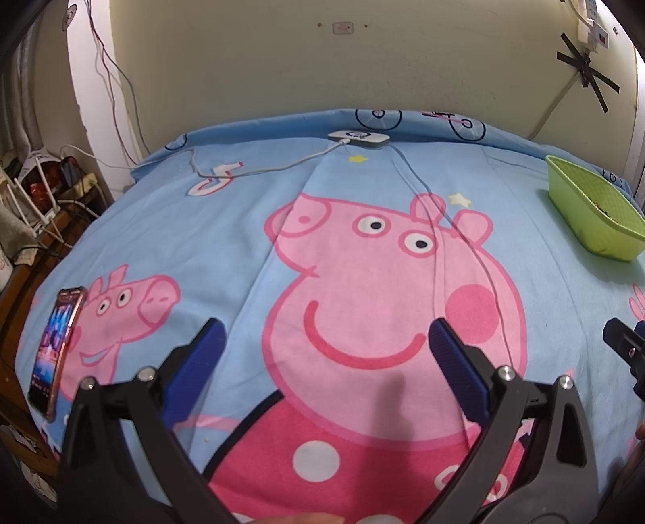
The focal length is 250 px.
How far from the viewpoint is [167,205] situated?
28.7cm

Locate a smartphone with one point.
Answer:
(55, 346)

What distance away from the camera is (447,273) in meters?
0.17

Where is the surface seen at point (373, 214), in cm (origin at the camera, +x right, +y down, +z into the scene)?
(4.4, -3.8, 22.5)

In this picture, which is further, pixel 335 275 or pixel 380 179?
pixel 380 179

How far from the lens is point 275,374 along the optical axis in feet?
0.42

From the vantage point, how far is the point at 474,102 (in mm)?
318

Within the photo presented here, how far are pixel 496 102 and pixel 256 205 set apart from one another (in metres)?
0.44

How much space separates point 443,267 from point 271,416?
153 mm

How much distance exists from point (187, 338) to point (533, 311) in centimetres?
24.6

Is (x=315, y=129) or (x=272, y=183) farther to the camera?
(x=315, y=129)

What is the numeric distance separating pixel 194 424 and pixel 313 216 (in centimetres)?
19.4

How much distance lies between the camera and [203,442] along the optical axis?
0.315ft

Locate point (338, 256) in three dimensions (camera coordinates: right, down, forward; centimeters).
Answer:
(1.0, 0.0, 19.1)

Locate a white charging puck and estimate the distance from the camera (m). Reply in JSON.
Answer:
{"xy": [358, 138], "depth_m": 0.358}

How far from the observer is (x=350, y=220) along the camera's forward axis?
22.1 cm

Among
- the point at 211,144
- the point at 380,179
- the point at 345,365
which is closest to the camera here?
the point at 345,365

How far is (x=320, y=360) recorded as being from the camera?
0.434 feet

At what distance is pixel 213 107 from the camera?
40.8cm

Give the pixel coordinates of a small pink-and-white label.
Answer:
[343,28]

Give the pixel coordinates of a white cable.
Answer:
[263,171]
